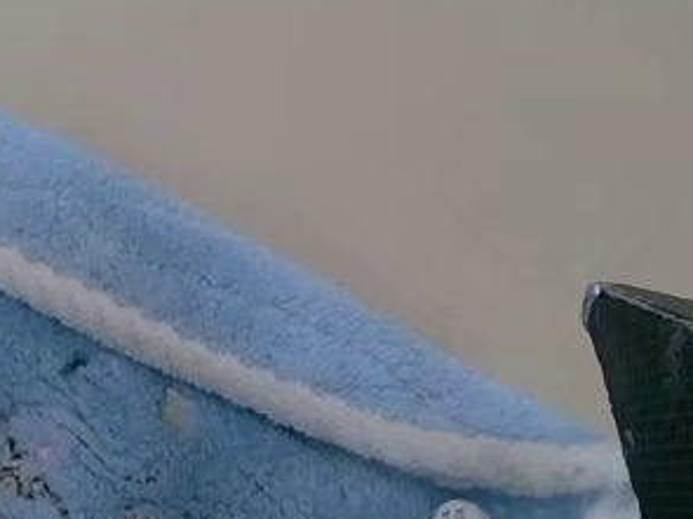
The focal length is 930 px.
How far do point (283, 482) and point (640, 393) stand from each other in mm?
71

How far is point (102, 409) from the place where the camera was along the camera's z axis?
157 mm

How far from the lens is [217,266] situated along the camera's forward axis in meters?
0.181

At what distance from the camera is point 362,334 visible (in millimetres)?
173

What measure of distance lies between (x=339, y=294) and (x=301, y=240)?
2.0 centimetres

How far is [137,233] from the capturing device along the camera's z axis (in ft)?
0.605

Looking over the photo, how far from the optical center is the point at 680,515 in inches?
3.55

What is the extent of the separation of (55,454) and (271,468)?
0.119 feet

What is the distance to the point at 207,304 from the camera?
0.173 meters

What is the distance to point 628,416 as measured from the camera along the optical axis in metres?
0.101

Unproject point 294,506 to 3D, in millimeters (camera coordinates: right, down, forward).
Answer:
(-8, 40, 151)

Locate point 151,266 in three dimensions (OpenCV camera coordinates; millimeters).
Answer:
(-38, 1, 179)

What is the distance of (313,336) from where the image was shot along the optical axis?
0.558ft

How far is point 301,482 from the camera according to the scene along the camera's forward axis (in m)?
0.154

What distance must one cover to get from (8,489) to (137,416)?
0.025 m

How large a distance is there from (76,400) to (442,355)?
66mm

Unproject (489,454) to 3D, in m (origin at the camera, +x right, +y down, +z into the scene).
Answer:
(0.023, 0.032, 0.159)

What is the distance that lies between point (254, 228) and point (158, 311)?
0.034 metres
